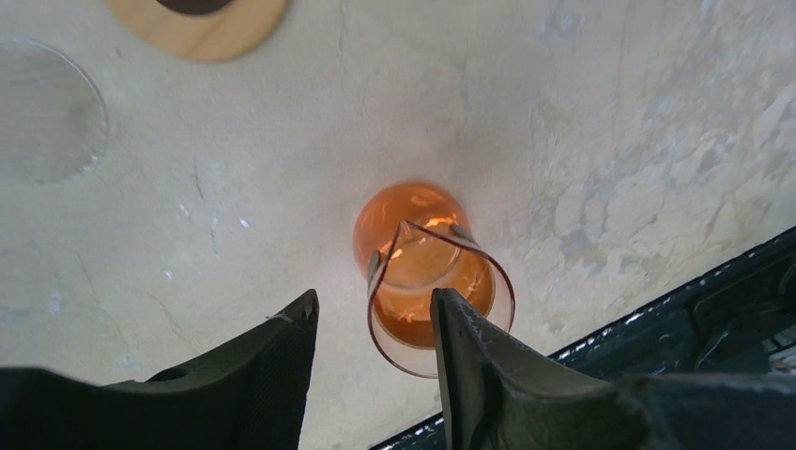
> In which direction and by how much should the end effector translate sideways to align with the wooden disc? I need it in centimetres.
11.0 cm left
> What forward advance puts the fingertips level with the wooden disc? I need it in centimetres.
approximately 18.4 cm
